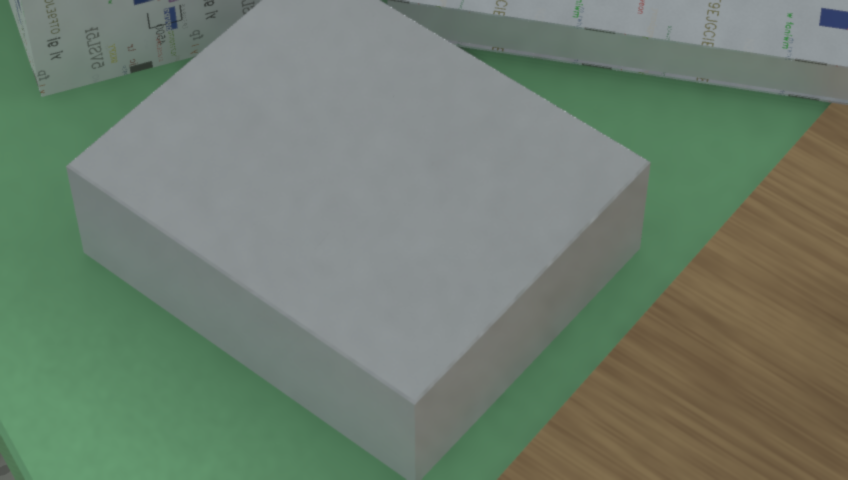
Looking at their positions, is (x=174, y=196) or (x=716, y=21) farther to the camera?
(x=716, y=21)

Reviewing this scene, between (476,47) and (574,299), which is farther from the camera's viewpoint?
(476,47)

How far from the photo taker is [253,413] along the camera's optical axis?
0.729 meters

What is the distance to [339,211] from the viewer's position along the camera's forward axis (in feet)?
2.355

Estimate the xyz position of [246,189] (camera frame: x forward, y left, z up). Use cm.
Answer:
(72.3, 5.8, 1.7)

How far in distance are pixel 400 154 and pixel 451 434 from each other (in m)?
0.094

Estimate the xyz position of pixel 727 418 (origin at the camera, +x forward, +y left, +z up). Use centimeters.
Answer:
(72.5, -9.9, -5.8)

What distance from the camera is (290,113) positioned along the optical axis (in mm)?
743

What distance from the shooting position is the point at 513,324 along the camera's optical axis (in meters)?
0.706

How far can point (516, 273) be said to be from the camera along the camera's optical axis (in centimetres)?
70.2

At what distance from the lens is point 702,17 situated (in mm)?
806

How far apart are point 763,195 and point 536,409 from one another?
121 mm

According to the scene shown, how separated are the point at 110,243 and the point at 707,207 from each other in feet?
0.685

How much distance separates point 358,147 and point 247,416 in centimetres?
9.6

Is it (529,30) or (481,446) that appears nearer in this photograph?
(481,446)

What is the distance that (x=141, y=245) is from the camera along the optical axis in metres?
0.732

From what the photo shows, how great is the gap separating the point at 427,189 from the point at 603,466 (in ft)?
0.349

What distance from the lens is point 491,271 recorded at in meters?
0.703

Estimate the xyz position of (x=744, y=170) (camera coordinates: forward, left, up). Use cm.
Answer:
(79.1, -11.5, 2.5)

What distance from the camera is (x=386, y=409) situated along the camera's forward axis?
2.259 feet

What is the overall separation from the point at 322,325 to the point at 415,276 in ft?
0.114
